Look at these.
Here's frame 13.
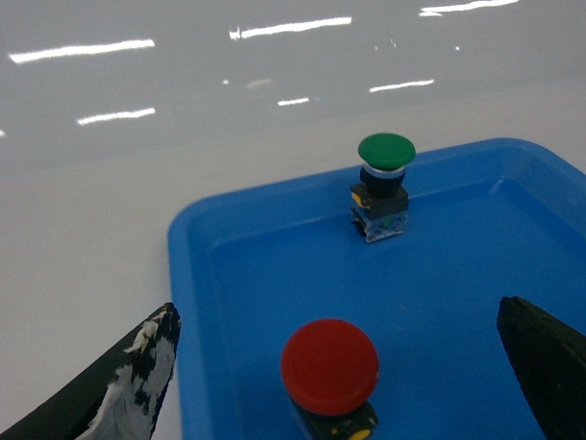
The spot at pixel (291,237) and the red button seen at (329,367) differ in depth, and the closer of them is the red button seen at (329,367).
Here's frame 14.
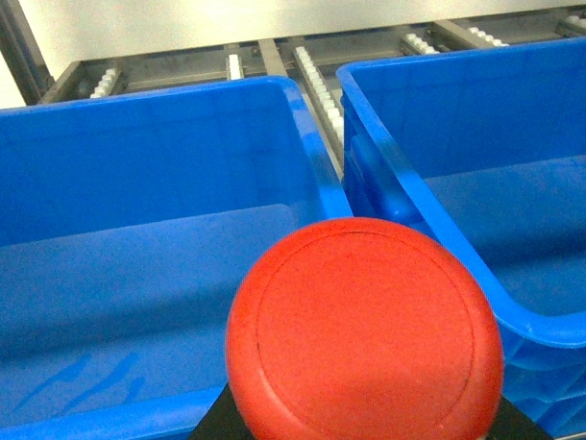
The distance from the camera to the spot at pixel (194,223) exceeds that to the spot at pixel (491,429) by 395 mm.
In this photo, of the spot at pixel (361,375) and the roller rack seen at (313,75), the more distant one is the roller rack seen at (313,75).
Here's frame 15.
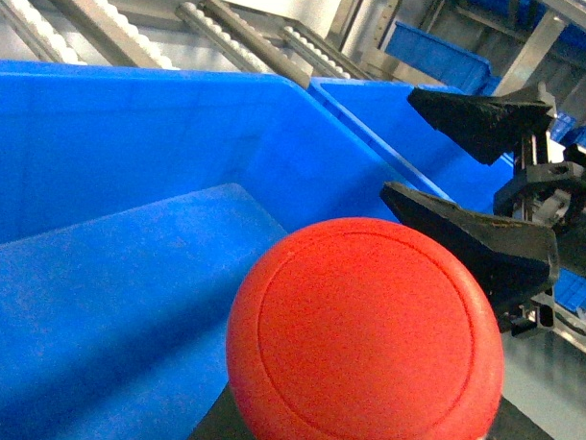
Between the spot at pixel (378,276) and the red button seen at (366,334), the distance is 9 mm.
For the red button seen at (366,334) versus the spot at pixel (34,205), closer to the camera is the red button seen at (366,334).
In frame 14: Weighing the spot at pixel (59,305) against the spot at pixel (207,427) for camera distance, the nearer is the spot at pixel (207,427).
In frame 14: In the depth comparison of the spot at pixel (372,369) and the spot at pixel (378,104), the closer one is the spot at pixel (372,369).
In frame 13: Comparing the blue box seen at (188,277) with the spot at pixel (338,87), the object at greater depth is the spot at pixel (338,87).
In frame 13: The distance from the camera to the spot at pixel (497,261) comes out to 280 mm.
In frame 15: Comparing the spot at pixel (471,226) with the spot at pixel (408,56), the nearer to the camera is the spot at pixel (471,226).
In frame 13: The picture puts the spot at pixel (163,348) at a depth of 89 mm.
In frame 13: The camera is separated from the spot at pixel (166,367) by 89 mm.
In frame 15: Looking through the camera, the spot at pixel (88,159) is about 317 mm away.
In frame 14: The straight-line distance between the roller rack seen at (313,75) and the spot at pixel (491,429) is 853 mm.
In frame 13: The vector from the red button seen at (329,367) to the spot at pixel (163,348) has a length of 75 mm.
